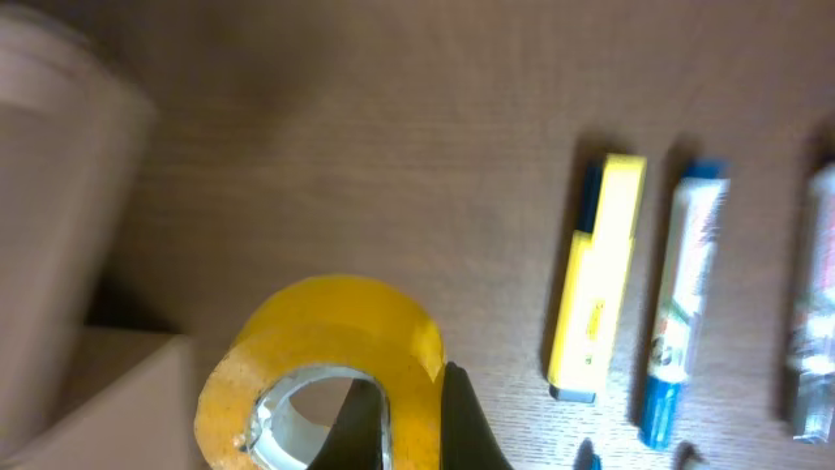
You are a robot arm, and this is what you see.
So how far away from us is the blue marker @ column 680, row 307 in this picture?
189 mm
What's the minimum gripper opening that fits around the yellow highlighter @ column 596, row 273?
26 mm
How long is the yellow highlighter @ column 596, row 273 from one end to the other?
117 mm
Hey, which is nearer the camera, the yellow highlighter @ column 596, row 273 or the yellow tape roll @ column 326, row 346?
The yellow tape roll
